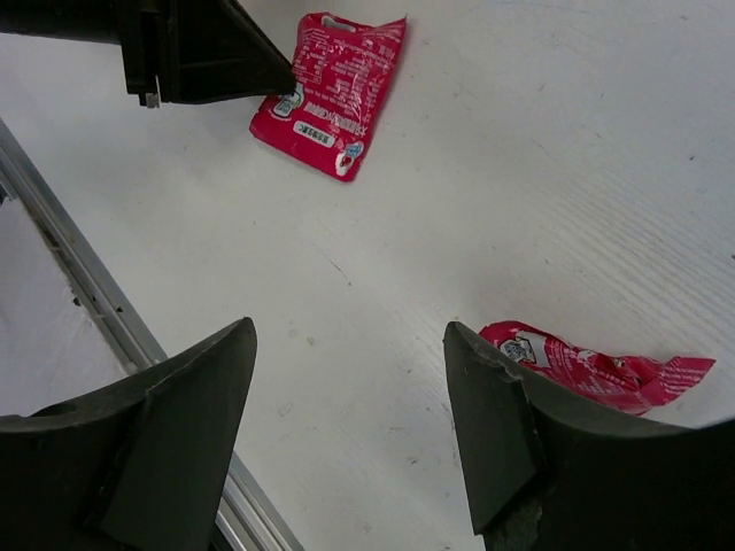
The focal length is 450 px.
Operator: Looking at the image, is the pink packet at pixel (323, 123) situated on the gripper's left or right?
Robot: left
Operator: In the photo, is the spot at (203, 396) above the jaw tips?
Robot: no
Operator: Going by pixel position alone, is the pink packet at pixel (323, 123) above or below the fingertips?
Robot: above
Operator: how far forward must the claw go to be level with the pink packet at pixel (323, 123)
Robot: 18.2 cm
